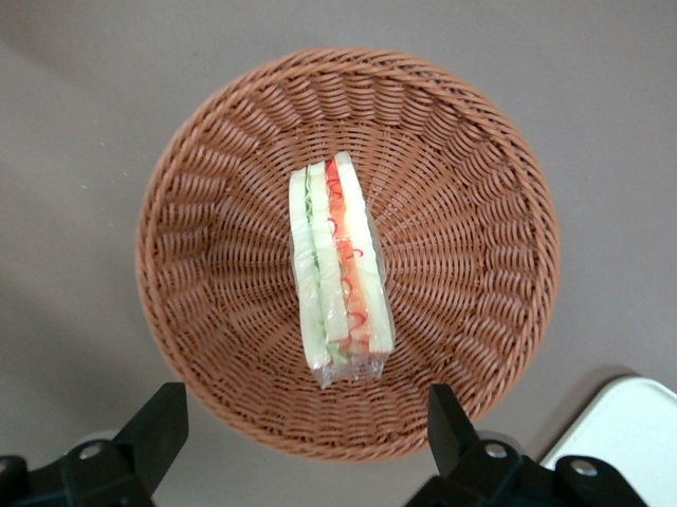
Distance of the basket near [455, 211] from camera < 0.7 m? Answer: Yep.
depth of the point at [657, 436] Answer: About 0.358 m.
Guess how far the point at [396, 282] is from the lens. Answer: About 0.328 m.
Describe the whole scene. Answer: A round brown basket sits on a plain grey surface with a wrapped sandwich inside it. Two black gripper fingers reach in from the bottom edge of the photo. Part of a white object with a rounded corner shows at the lower right.
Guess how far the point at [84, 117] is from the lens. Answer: About 0.324 m.
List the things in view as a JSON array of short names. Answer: ["woven basket", "wrapped sandwich", "black gripper fingers", "white object with a rounded corner", "grey surface"]
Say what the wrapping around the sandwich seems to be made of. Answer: It seems to be made of clear plastic.
